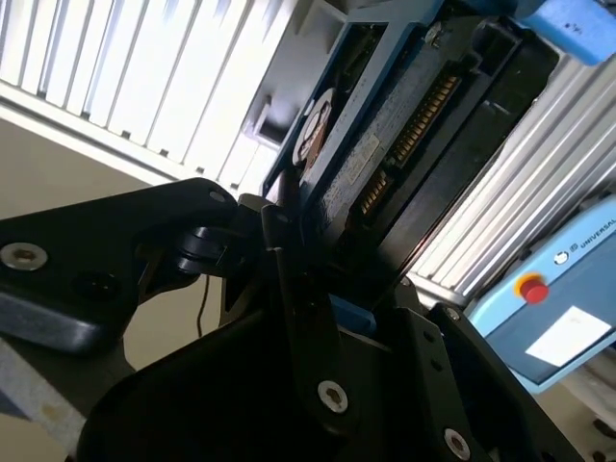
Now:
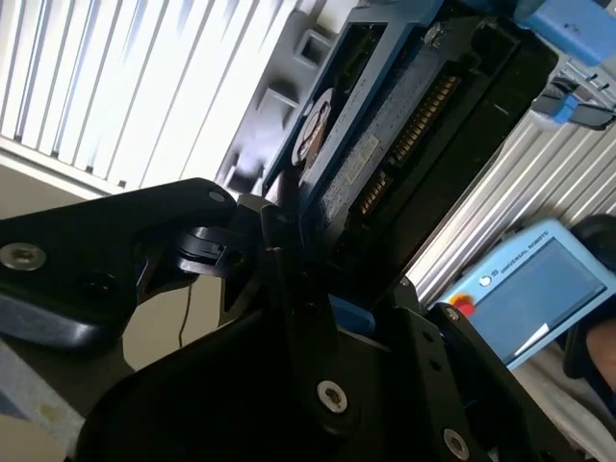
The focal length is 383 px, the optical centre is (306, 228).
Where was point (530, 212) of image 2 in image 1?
out of view
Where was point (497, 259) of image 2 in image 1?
[576, 231]
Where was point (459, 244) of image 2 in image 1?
[527, 216]
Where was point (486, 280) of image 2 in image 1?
[562, 257]
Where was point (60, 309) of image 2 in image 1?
on the gripper
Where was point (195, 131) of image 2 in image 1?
[217, 68]
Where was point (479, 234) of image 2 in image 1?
[552, 202]
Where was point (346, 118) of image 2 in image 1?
moved
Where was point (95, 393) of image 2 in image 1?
on the gripper
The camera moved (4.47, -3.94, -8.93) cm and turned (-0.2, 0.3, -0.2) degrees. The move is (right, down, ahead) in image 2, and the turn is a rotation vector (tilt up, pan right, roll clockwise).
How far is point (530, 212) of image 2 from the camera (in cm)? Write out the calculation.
In image 1: out of view, so can't triangulate
Depth: about 53.1 cm
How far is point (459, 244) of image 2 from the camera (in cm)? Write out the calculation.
In image 1: (527, 216)
Lens distortion: small
With the camera's turn undone = (527, 216) rotated by (0.2, -0.3, 0.2) degrees = (524, 215)
Shift in x = 524 - 459 = 65 px
Pixels from centre = 524 - 306 = 218 px
Depth = (focal length * move right - pixels from centre * move ahead) / shift = (383 * 4.47 - 218 * (-8.93)) / 65 = (1712.01 - (-1946.74)) / 65 = 3658.75 / 65 = 56.3 cm
